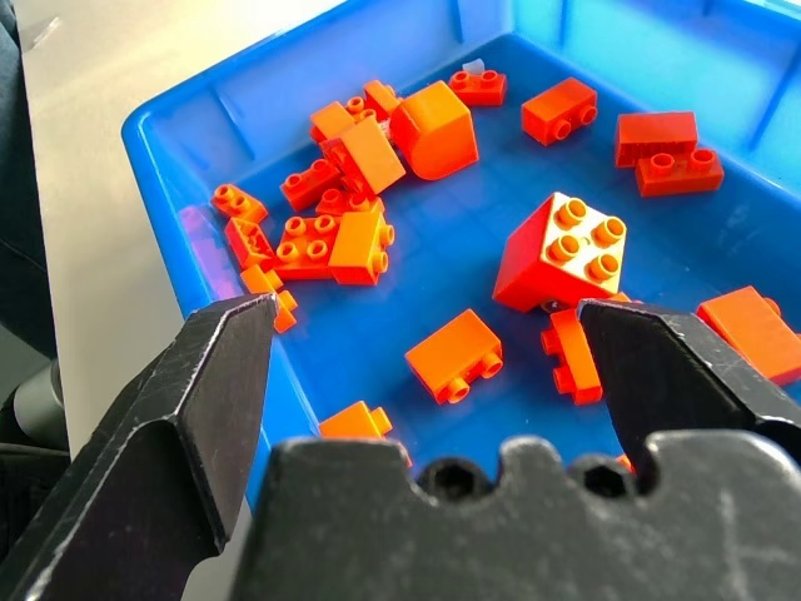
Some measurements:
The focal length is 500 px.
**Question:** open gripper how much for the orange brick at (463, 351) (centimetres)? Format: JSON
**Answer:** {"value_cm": 2.1}

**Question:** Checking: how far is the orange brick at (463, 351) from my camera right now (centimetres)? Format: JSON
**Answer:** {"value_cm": 17.0}

